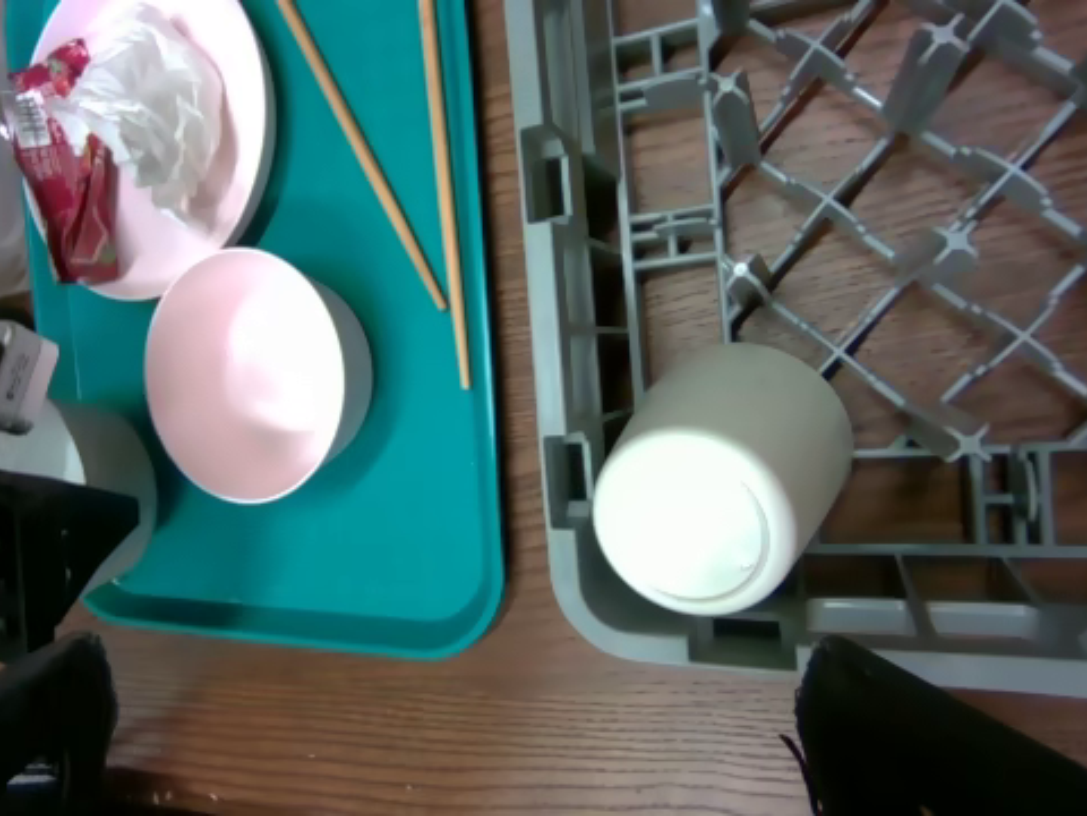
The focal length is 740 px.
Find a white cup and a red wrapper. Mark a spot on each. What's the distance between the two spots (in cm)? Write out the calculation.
White cup: at (728, 463), depth ≈ 19.4 cm
Red wrapper: at (75, 180), depth ≈ 41.3 cm
Difference across the image ≈ 32.0 cm
Depth difference = 41.3 - 19.4 = 21.9 cm
Straight-line distance = √(difference across the image² + depth difference²) = √(32.0² + 21.9²) = 38.8 cm
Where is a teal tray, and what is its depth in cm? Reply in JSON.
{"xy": [356, 567], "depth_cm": 38.3}
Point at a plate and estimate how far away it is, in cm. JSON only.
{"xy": [159, 245], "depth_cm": 41.6}
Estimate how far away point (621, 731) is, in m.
0.332
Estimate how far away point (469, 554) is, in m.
0.354
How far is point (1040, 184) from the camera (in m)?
0.226
